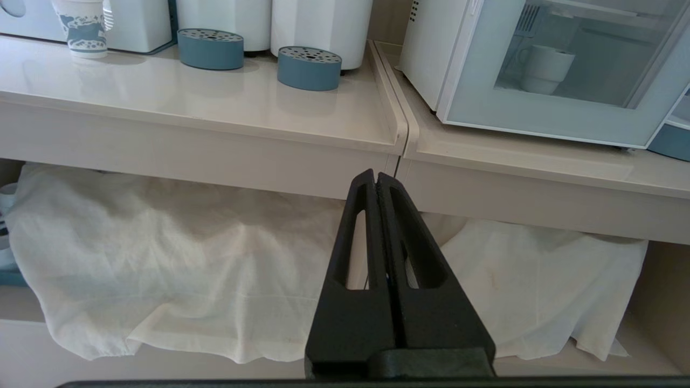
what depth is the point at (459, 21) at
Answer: 0.536 meters
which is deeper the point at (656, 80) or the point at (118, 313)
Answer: the point at (118, 313)
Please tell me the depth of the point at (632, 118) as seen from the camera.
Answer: 0.584 meters
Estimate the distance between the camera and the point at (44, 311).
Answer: 0.692 meters
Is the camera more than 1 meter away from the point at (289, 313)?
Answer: no
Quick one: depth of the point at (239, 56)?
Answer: 0.670 meters
